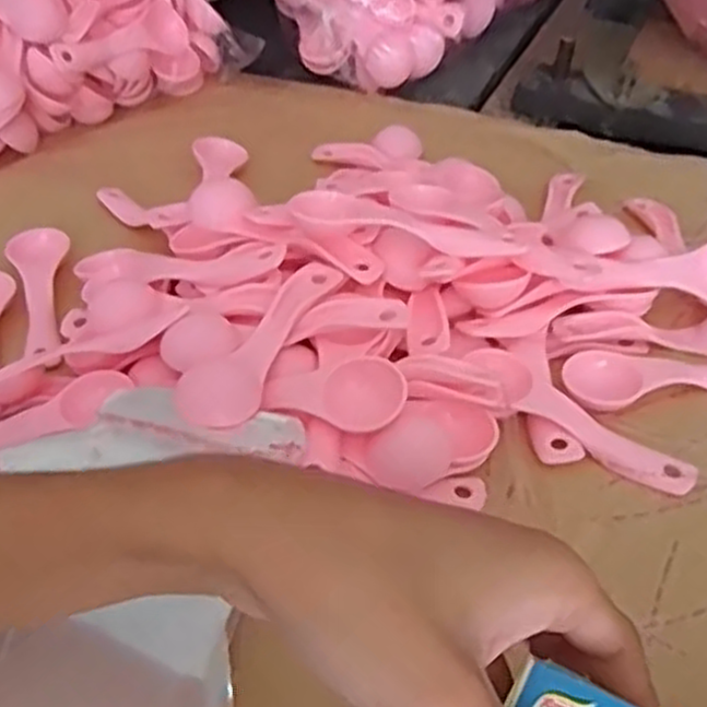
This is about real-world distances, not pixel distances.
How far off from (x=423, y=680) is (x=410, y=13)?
0.551 m

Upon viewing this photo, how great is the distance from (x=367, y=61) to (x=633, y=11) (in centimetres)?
18.4

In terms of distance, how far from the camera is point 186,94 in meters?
0.641

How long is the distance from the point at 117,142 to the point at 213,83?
0.107 metres

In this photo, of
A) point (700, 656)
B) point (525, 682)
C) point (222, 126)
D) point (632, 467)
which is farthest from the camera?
point (222, 126)

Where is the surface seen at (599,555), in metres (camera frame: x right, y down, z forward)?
(0.099, 0.084, 0.335)

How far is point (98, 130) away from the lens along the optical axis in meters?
0.606

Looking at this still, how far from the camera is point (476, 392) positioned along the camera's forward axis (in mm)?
375

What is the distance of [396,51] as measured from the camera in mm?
644

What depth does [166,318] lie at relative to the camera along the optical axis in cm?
37.4

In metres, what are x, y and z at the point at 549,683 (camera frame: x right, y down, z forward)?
(0.053, 0.090, 0.216)

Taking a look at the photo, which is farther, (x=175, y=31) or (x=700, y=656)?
(x=175, y=31)

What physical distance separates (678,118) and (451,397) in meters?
0.337

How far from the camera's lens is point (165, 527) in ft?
0.640

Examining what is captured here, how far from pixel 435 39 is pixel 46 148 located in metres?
0.288

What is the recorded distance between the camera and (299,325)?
37.5 centimetres

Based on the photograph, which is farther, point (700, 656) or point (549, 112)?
point (549, 112)

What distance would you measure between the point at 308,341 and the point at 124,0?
36.9 cm

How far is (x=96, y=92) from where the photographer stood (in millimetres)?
606

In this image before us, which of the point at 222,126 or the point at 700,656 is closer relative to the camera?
the point at 700,656

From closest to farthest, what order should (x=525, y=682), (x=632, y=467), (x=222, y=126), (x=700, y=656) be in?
(x=525, y=682) < (x=700, y=656) < (x=632, y=467) < (x=222, y=126)

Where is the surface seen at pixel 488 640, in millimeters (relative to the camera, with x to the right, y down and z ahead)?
(35, 75, 206)

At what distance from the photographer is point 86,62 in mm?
573
